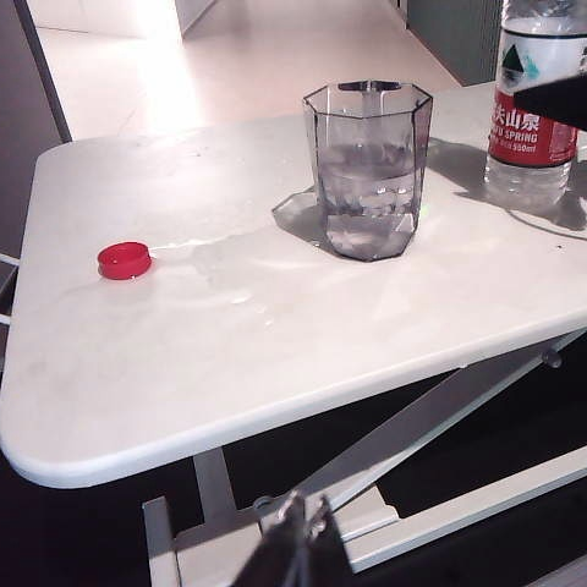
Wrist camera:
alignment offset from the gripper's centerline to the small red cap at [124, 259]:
156 mm left / 84 mm down.
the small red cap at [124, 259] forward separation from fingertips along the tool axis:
277 mm.
